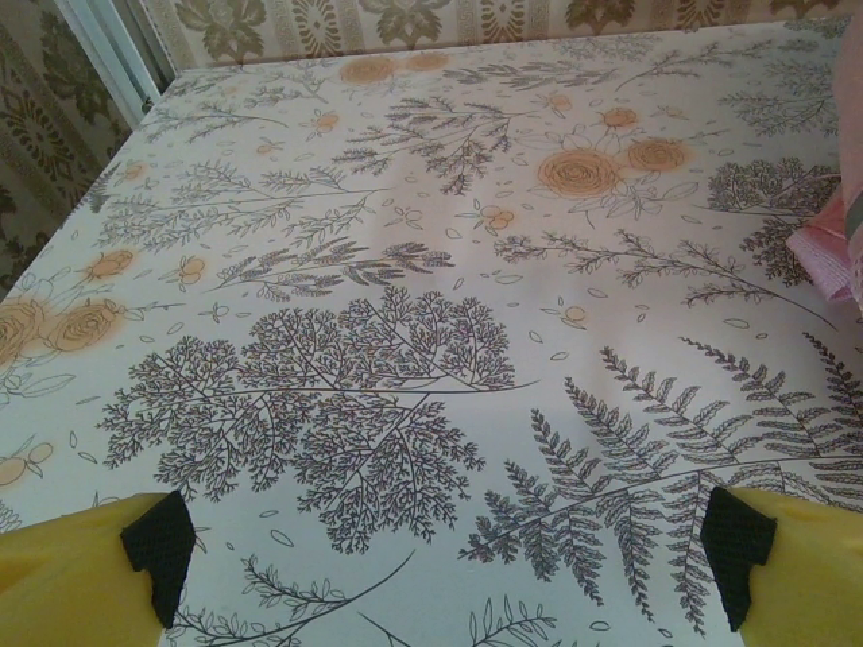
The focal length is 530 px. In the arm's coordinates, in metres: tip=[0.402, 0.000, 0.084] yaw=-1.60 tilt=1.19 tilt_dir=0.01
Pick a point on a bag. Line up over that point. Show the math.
Bag: at (829, 251)
Going straight down, the gripper lands at: (469, 612)
Offset right in the picture ≈ 0.136 m
Offset up in the picture ≈ 0.107 m
Picture right, in the arm's axes = (cos(yaw), sin(yaw)) = (cos(-1.60), sin(-1.60)) = (-0.029, -1.000)
Picture up, in the arm's axes = (-sin(yaw), cos(yaw)) = (1.000, -0.029)
Move = offset right × picture right + offset up × picture up = 0.136 × (-0.029, -1.000) + 0.107 × (1.000, -0.029) = (0.103, -0.139) m
Goal = tip + move = (0.402, 0.000) + (0.103, -0.139) = (0.505, -0.139) m
Distance to move = √(0.103² + (-0.139)²) = 0.173 m
Lined up already (within 0.02 m)? 0.173 ≥ 0.02, so no
